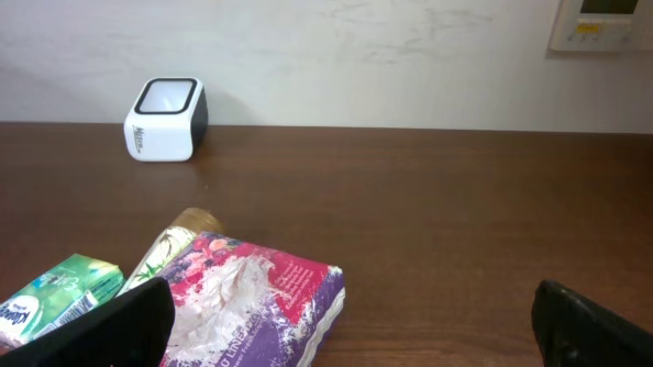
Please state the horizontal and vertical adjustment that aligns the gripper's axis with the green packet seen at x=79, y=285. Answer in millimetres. To line the gripper up with the green packet seen at x=79, y=285 in its own frame, it should move 207 millimetres left and 123 millimetres down.
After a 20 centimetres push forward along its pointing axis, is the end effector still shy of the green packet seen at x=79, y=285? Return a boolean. False
